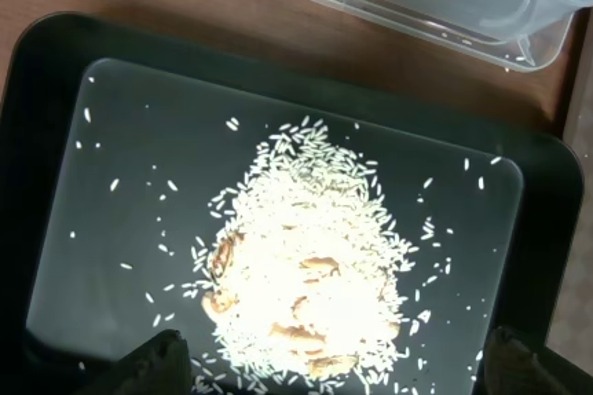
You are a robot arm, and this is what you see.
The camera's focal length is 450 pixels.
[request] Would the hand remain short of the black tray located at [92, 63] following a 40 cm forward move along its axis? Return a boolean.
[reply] False
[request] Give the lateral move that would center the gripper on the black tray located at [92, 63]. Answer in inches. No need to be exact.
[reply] 5 in left.
